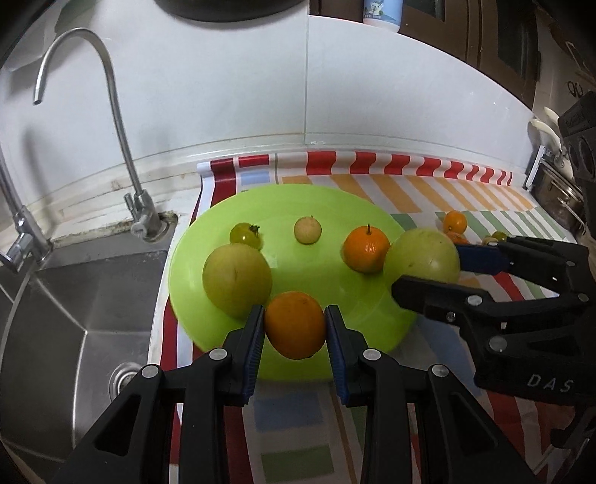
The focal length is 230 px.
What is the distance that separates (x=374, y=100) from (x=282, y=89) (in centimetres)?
14.0

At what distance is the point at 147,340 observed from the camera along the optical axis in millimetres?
158

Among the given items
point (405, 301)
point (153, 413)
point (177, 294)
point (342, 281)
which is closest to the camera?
point (153, 413)

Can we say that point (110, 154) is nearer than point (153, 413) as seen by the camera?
No

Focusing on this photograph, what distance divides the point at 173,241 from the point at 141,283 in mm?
60

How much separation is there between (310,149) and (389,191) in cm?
12.9

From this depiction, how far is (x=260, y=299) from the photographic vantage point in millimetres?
147

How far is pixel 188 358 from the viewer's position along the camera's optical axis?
13.5cm

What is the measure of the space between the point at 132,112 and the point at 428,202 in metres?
0.454

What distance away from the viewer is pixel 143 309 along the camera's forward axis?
18.3cm

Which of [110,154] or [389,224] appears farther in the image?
[110,154]

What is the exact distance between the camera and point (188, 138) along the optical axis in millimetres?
282

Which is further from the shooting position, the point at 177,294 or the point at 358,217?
the point at 358,217

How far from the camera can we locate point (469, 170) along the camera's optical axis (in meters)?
0.375

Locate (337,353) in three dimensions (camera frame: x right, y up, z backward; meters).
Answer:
(0.015, -0.042, -0.080)

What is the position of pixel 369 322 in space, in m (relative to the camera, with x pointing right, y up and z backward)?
(0.051, -0.057, -0.152)

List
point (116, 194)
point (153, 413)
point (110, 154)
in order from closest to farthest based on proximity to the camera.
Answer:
point (153, 413), point (110, 154), point (116, 194)

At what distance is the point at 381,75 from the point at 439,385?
14.66 inches

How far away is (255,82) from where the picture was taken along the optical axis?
0.251 m

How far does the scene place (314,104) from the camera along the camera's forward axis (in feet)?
0.942

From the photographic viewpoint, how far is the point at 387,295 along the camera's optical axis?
0.169 meters

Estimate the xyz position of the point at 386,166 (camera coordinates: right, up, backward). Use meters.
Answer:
(0.147, 0.126, -0.350)

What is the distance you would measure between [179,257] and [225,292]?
79mm
